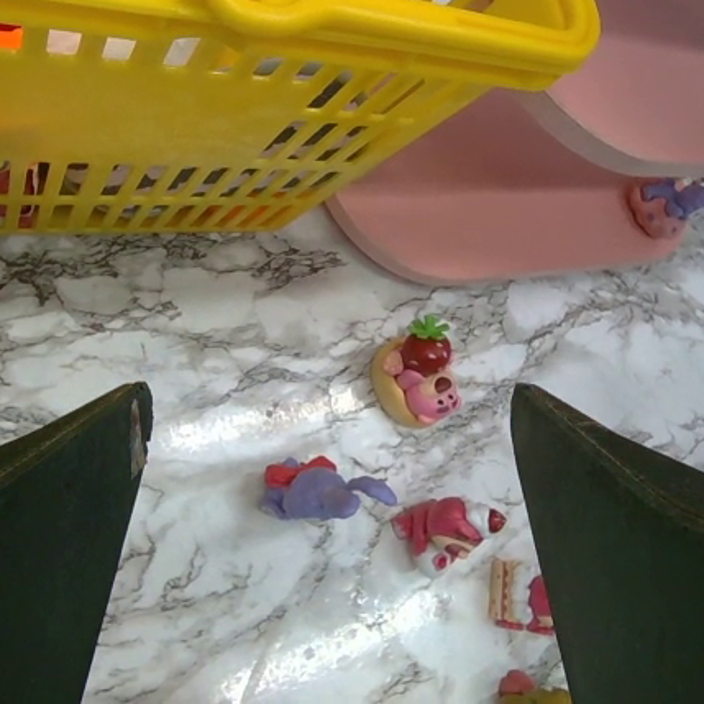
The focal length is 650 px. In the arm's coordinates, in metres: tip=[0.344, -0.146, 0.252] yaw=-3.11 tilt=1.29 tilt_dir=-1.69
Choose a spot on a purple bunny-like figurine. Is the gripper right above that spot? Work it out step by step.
Purple bunny-like figurine: at (309, 489)
Spot straight below the gripper: (141, 495)
Offset right in the picture ≈ 0.076 m
Offset up in the picture ≈ 0.003 m
Picture right, in the arm's axes = (cos(yaw), sin(yaw)) = (cos(-3.11), sin(-3.11)) = (-1.000, -0.032)
Picture up, in the arm's axes = (-sin(yaw), cos(yaw)) = (0.032, -1.000)
Move = offset right × picture right + offset up × picture up = 0.076 × (-1.000, -0.032) + 0.003 × (0.032, -1.000) = (-0.076, -0.005) m
Goal = tip + move = (0.344, -0.146) + (-0.076, -0.005) = (0.268, -0.151) m
Length of the move = √((-0.076)² + (-0.005)²) = 0.076 m
Lined up (within 0.02 m)? 0.076 ≥ 0.02, so no
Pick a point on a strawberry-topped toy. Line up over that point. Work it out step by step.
Strawberry-topped toy: at (414, 384)
Spot straight below the gripper: (141, 495)
Offset right in the picture ≈ 0.154 m
Offset up in the picture ≈ 0.074 m
Picture right, in the arm's axes = (cos(yaw), sin(yaw)) = (cos(-3.11), sin(-3.11)) = (-1.000, -0.032)
Picture up, in the arm's axes = (-sin(yaw), cos(yaw)) = (0.032, -1.000)
Move = offset right × picture right + offset up × picture up = 0.154 × (-1.000, -0.032) + 0.074 × (0.032, -1.000) = (-0.152, -0.079) m
Goal = tip + move = (0.344, -0.146) + (-0.152, -0.079) = (0.192, -0.225) m
Length of the move = √((-0.152)² + (-0.079)²) = 0.171 m
Lined up to begin with (within 0.02 m)? 0.171 ≥ 0.02, so no
